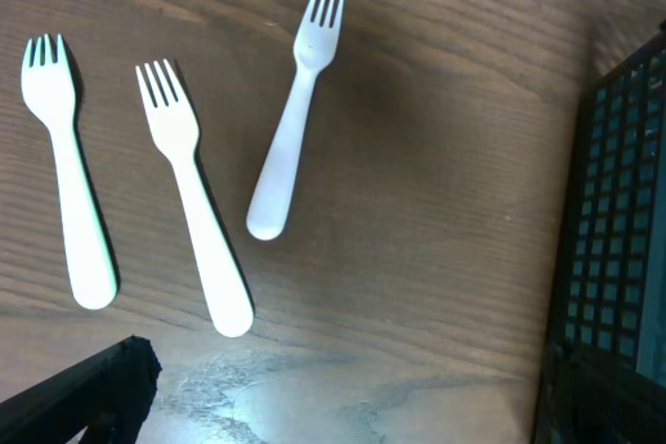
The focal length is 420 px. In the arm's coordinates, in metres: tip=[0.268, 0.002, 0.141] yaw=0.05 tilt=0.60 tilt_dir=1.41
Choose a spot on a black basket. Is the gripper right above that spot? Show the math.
Black basket: at (657, 261)
Going straight down, the gripper lands at: (306, 304)
Gap right in the picture ≈ 0.152 m
Gap up in the picture ≈ 0.025 m
Picture right, in the arm's axes = (cos(yaw), sin(yaw)) = (cos(0.05), sin(0.05)) = (0.999, 0.050)
Picture up, in the arm's axes = (-sin(yaw), cos(yaw)) = (-0.050, 0.999)
Move = gap right · picture right + gap up · picture up = 0.152 · (0.999, 0.050) + 0.025 · (-0.050, 0.999) = (0.151, 0.033) m
Target = tip + move = (0.268, 0.002) + (0.151, 0.033) = (0.419, 0.035) m
Length of the move = √(0.151² + 0.033²) = 0.155 m
Lined up (within 0.02 m)? 0.155 ≥ 0.02, so no
